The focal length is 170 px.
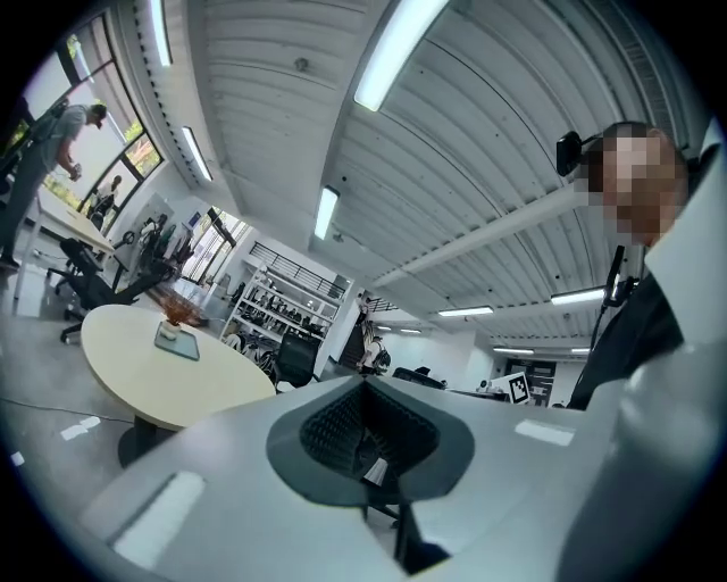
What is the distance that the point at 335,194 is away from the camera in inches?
69.82

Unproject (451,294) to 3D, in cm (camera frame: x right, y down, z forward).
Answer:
(194.6, 12.4, 349.4)

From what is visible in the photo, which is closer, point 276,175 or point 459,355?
point 276,175

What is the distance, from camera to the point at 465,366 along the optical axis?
13.577 ft

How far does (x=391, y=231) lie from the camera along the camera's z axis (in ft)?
8.373

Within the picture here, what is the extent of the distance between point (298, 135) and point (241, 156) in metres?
1.365

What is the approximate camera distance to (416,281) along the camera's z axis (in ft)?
11.742

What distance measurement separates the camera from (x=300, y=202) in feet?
8.834

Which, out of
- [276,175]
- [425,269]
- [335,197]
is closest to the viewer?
[335,197]

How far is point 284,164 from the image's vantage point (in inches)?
78.56

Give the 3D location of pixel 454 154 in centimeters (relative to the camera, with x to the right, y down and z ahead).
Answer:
(82.5, -120.5, 118.2)

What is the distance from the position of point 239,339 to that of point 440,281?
390.9 centimetres

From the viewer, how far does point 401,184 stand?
1.741 m

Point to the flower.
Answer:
[174, 310]

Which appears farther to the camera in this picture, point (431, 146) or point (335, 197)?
point (335, 197)

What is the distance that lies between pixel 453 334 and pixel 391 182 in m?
4.762

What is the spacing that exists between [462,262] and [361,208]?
173.4cm

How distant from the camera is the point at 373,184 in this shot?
1.896 meters
